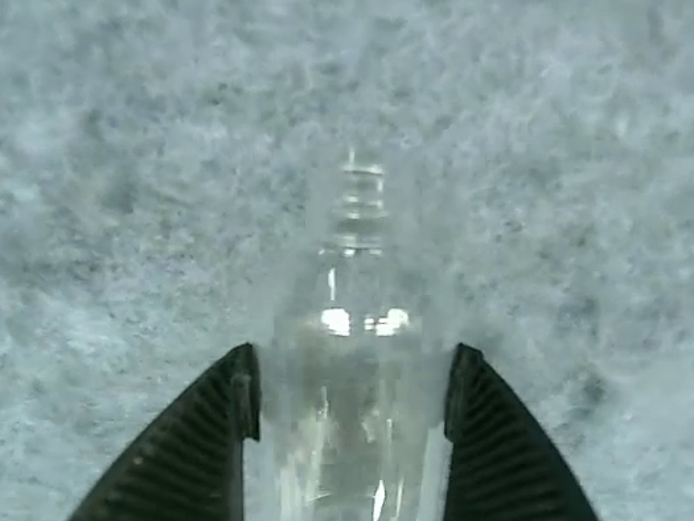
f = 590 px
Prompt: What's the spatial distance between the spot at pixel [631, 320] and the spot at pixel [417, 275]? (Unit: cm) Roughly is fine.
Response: 5 cm

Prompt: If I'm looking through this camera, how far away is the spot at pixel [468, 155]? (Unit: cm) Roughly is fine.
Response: 10 cm

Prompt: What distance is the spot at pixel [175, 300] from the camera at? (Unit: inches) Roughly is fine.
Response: 5 in

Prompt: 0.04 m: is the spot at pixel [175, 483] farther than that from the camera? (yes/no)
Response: yes

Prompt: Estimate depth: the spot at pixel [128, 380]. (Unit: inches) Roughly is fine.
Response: 5 in

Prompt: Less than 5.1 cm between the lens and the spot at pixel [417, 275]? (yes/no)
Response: no

